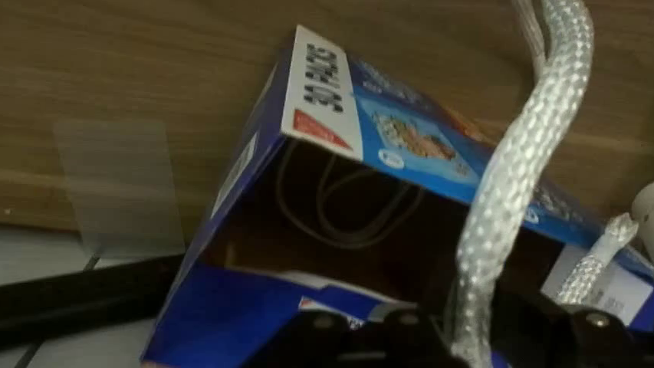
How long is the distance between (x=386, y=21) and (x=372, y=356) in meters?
0.391

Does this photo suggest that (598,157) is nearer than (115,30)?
No

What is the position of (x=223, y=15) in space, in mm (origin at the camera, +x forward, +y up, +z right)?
(465, 134, -82)

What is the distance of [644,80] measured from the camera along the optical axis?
0.487m

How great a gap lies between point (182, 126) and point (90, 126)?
7.7cm

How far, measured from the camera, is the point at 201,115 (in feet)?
1.636

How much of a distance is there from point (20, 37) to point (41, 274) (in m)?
0.200

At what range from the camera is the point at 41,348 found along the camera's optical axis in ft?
1.417

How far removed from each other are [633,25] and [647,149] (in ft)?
0.390

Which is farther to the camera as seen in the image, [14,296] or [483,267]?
[14,296]

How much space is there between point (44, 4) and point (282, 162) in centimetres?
22.0

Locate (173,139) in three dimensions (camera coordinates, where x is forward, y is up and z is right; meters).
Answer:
(0.507, 0.038, -0.133)

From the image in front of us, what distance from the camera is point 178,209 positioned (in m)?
0.534

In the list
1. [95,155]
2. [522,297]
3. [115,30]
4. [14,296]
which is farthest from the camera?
[95,155]

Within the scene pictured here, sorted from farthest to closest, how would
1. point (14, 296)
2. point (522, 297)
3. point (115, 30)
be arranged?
point (115, 30) → point (14, 296) → point (522, 297)

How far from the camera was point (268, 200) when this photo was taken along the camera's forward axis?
0.527m

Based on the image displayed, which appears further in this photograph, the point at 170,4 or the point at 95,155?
the point at 95,155

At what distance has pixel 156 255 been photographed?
55.2 centimetres

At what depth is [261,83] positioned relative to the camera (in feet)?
1.598

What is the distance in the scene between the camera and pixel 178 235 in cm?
54.5

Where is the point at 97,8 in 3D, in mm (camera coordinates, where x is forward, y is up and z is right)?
(463, 136, -178)

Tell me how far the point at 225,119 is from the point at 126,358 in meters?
0.210

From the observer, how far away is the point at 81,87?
48.9cm
